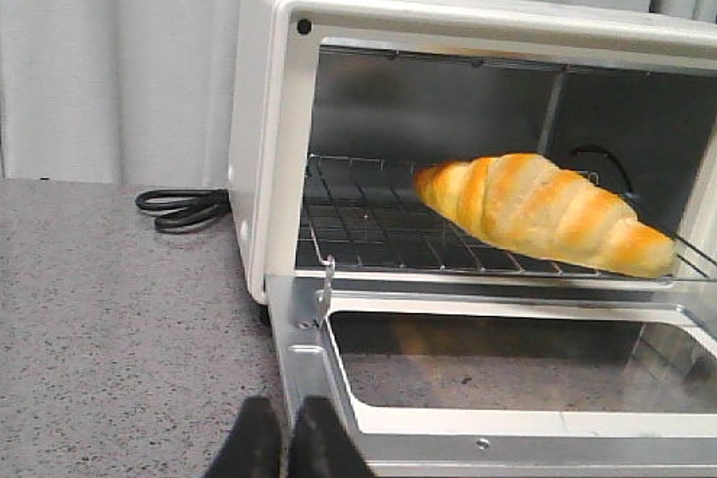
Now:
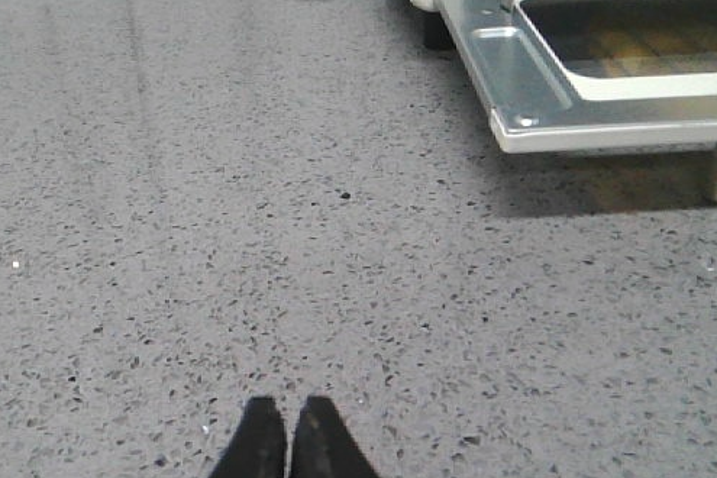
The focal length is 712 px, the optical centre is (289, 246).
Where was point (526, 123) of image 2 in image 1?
hidden
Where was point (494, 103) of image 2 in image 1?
hidden
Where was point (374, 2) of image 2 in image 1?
[225, 263]
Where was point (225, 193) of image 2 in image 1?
[73, 476]
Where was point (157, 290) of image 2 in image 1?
out of view
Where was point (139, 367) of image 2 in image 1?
out of view
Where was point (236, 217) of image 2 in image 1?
out of view
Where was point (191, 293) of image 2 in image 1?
out of view
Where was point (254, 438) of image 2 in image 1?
on the gripper
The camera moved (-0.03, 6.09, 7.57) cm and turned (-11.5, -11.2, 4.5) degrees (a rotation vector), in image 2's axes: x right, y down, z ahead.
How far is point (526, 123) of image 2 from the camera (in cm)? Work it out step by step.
Same point in image 1: hidden, so can't triangulate
Depth by eye ≈ 22.5 cm
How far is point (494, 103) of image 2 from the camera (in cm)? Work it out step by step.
Same point in image 1: hidden, so can't triangulate
Depth by eye ≈ 23.8 cm
